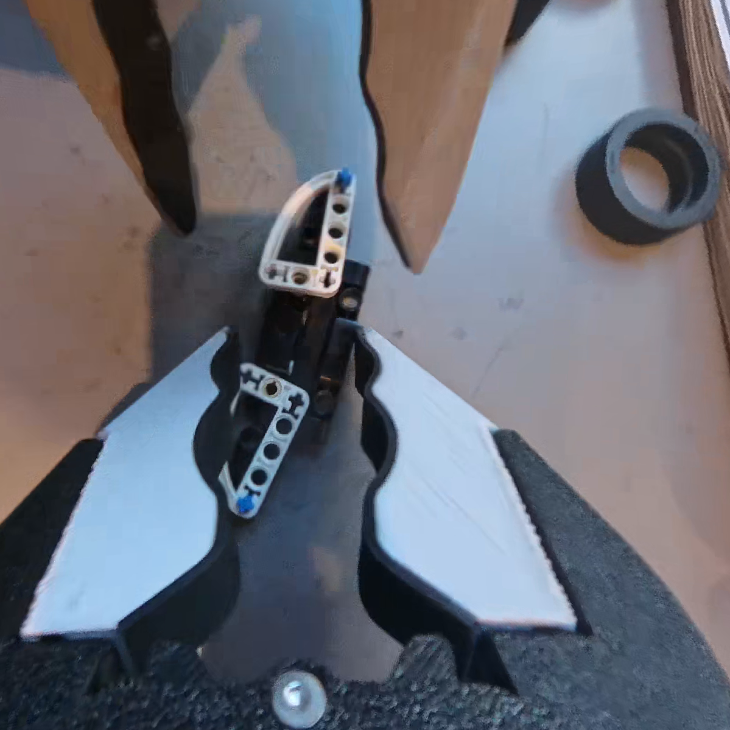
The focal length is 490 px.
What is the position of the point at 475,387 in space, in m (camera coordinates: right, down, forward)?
(0.035, 0.008, 0.167)

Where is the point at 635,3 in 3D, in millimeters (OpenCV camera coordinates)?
(96, -131, 200)

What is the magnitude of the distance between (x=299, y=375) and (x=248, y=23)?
4.74 inches

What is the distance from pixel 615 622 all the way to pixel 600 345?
12.8 cm

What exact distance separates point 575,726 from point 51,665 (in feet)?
0.196

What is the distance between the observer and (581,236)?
0.600ft

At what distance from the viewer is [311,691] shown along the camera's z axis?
5.1cm

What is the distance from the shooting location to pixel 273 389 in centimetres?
14.3

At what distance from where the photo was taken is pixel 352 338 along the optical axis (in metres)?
0.146

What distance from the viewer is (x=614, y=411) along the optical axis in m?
0.177

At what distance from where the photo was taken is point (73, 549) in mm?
66

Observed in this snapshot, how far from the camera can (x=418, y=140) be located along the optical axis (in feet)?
0.283

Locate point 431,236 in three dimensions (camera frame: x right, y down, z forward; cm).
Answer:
(1.3, -2.6, 10.6)

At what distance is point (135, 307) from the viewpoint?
14.4 cm

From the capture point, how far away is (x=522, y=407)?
0.557ft
